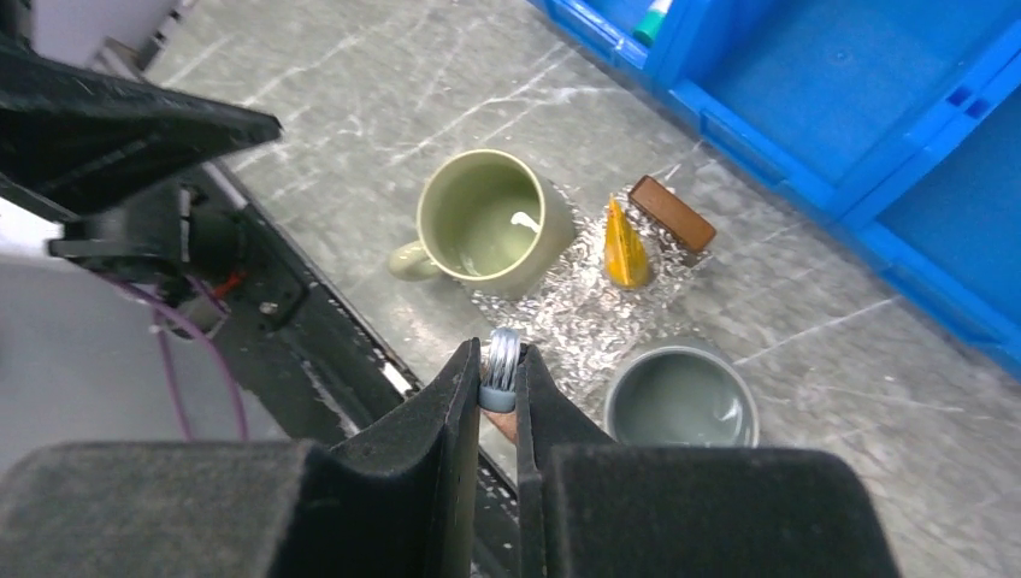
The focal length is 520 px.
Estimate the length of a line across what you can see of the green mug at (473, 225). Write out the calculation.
Physical size ~ 10.2 cm
Endpoints: (421, 200), (550, 264)
Size in pixels = sqrt((550 - 421)**2 + (264 - 200)**2) = 144 px
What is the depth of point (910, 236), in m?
0.36
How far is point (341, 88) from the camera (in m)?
0.50
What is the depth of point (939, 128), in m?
0.27
